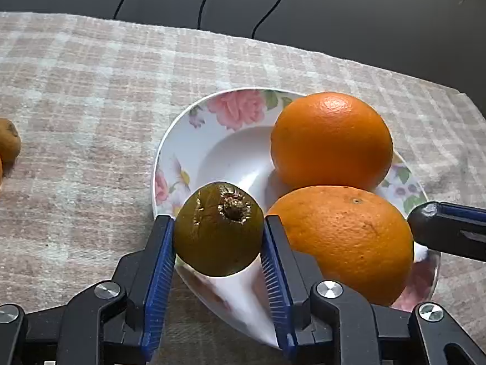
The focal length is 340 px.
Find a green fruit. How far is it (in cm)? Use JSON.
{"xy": [217, 233], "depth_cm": 10.6}
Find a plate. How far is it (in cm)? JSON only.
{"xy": [219, 138], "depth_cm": 21.1}
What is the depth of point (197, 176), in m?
0.186
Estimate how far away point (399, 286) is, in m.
0.119
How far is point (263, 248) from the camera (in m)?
0.109
